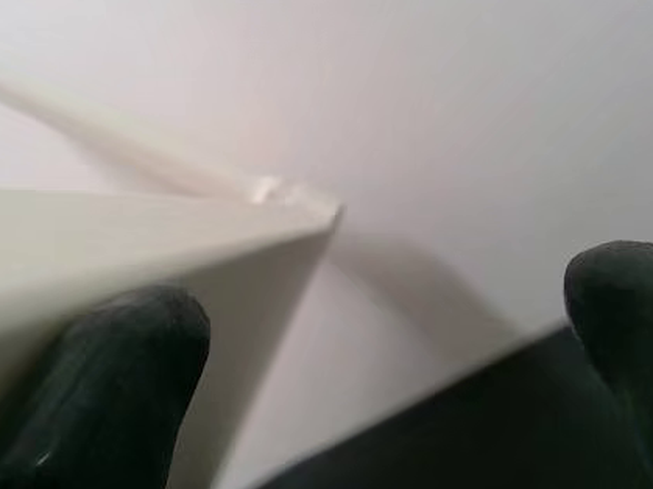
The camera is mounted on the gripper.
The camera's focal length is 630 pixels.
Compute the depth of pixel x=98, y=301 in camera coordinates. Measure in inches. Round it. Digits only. 4
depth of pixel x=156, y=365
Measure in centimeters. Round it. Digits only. 8
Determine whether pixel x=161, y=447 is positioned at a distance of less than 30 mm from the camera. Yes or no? No.
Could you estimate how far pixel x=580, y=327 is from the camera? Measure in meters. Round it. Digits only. 0.10
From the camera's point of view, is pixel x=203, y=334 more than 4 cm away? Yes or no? Yes.
